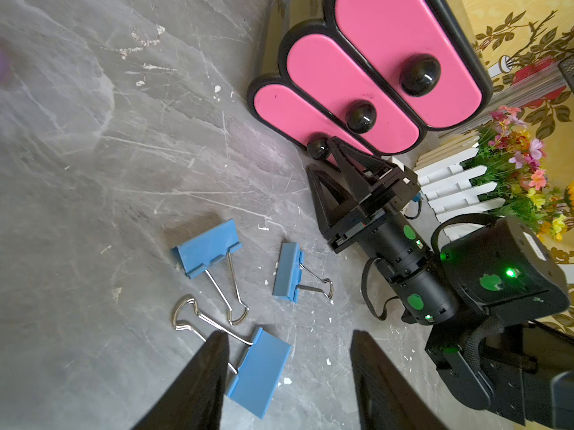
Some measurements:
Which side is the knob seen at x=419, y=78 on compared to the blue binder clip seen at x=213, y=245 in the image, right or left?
Right.

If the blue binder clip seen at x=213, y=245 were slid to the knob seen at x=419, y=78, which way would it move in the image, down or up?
Up.

